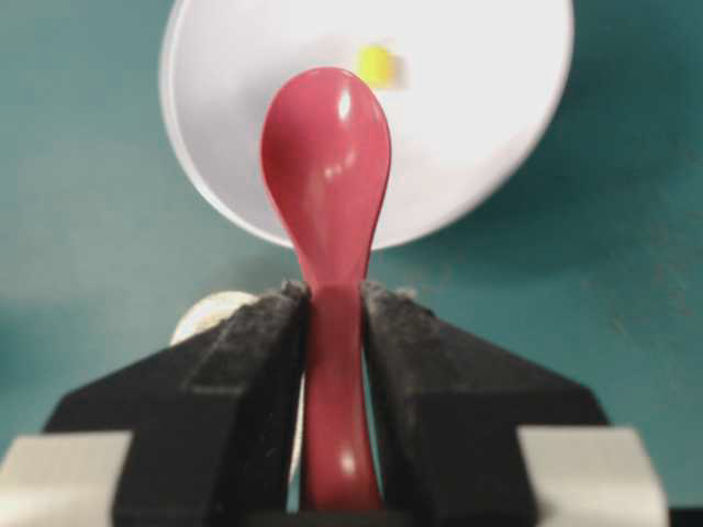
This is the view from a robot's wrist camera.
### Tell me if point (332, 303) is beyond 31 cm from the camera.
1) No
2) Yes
1)

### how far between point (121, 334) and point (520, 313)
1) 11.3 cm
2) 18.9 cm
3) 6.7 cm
2)

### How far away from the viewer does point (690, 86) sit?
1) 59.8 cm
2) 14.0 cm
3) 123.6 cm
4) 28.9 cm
4)

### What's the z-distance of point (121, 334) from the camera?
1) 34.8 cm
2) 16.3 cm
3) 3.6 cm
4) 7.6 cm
1)

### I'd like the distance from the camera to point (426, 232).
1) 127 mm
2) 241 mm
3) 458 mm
2)

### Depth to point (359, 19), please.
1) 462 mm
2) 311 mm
2)

